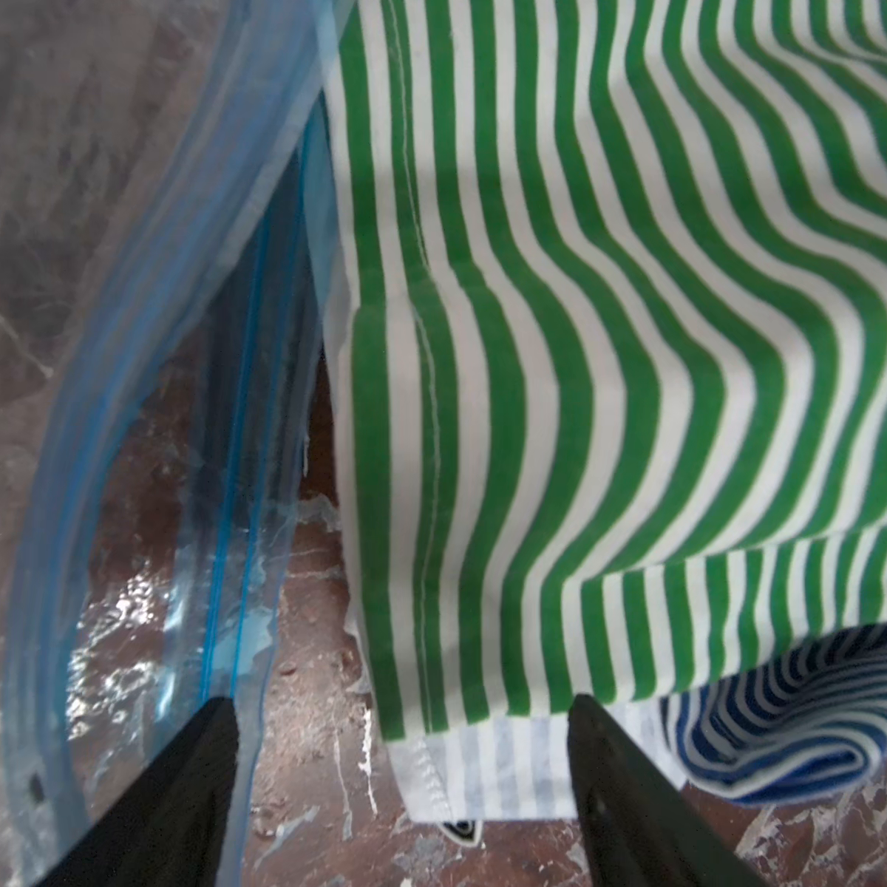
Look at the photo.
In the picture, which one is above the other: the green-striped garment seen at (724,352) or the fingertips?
the green-striped garment seen at (724,352)

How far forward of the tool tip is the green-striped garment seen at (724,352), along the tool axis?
24 mm

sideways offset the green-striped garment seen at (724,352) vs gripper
right by 58 mm

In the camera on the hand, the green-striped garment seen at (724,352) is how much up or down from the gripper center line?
up by 61 mm

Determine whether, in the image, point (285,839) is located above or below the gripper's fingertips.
below

